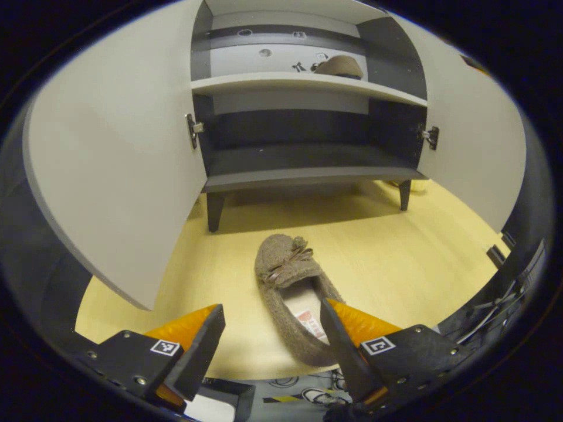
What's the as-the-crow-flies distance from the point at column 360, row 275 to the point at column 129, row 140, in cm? 35.4 cm or so.
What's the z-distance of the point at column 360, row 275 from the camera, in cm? Approximately 27.1 cm.
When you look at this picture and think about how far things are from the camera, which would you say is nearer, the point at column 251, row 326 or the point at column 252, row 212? Going with the point at column 251, row 326.
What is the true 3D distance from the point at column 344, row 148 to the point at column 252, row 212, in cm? About 31.0 cm.
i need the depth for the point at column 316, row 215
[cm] 41.1 cm from the camera.
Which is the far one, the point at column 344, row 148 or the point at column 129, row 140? The point at column 344, row 148 is further.
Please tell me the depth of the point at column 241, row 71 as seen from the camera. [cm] 40.1 cm from the camera.
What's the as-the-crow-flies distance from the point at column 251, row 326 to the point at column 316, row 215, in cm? 28.8 cm or so.
